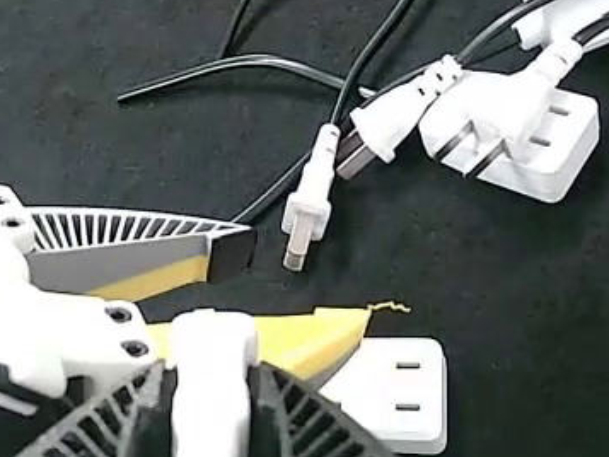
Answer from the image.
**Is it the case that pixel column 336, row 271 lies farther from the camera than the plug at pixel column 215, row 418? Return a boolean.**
true

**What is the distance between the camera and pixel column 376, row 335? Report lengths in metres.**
approx. 0.252 metres

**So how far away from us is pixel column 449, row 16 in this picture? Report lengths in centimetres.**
approx. 29.4 centimetres

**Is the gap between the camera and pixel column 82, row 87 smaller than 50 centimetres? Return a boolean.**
true

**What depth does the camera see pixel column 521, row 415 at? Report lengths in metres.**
approx. 0.233 metres

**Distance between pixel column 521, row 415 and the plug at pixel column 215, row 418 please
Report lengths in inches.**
approx. 5.6 inches

